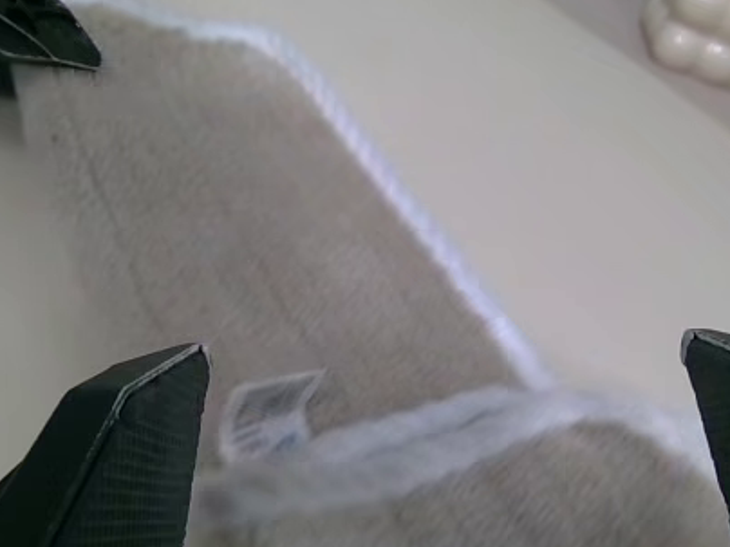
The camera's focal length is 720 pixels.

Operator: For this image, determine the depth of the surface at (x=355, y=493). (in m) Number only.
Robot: 0.129
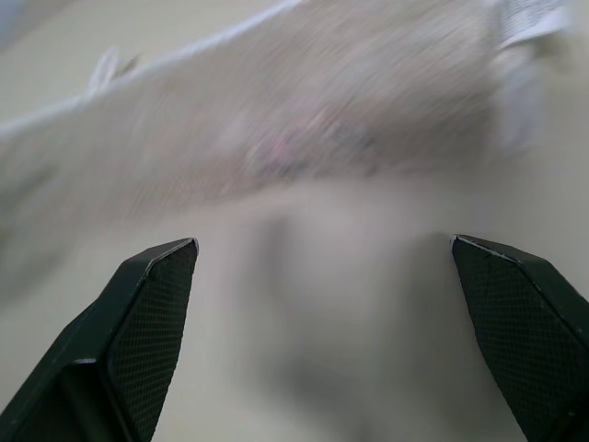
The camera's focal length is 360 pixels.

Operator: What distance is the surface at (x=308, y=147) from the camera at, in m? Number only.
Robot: 0.130
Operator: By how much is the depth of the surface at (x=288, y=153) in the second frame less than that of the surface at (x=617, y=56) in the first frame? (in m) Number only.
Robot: 0.276
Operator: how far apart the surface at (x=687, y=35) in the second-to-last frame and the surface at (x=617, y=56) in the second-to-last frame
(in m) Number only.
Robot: 0.055
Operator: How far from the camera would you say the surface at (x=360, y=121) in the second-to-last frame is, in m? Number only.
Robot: 0.256
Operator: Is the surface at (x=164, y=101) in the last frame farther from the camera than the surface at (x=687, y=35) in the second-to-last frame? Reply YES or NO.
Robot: NO
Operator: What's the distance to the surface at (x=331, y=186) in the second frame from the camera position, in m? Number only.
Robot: 0.120
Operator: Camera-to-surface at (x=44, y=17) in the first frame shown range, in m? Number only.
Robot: 0.205
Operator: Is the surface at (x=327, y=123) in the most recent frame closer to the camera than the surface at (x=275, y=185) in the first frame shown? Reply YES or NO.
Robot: YES
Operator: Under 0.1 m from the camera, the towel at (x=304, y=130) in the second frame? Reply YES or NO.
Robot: NO
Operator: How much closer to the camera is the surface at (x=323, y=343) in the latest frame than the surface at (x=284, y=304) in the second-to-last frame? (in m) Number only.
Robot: 0.070
